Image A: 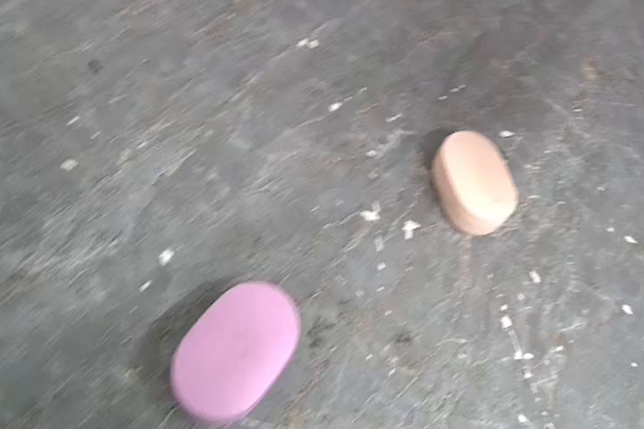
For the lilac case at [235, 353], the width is 1.6 inches.
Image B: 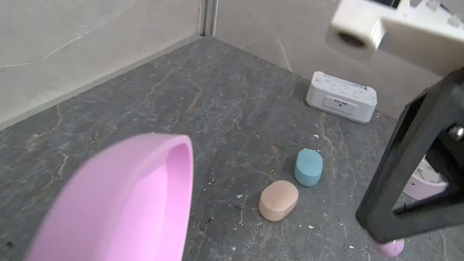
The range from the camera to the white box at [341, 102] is 25.6 inches.
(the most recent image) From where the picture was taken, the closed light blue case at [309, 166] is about 19.3 inches away.
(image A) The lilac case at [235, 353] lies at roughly 8.9 inches from the camera.
